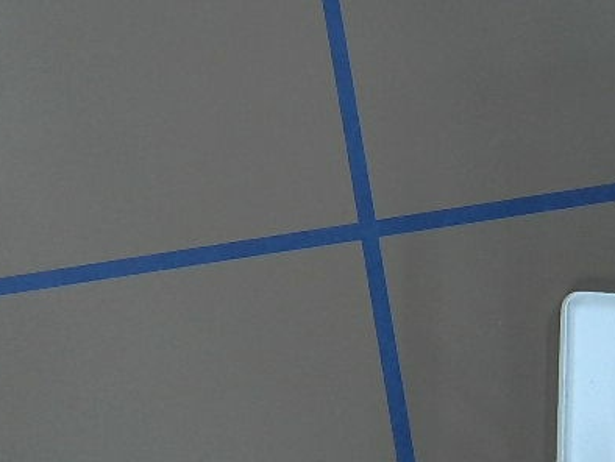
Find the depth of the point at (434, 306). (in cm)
41.8
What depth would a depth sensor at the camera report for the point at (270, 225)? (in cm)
42.2
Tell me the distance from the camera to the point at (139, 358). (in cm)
42.0
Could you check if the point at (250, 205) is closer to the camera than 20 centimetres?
no
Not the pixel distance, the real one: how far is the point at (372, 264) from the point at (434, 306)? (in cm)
4.3
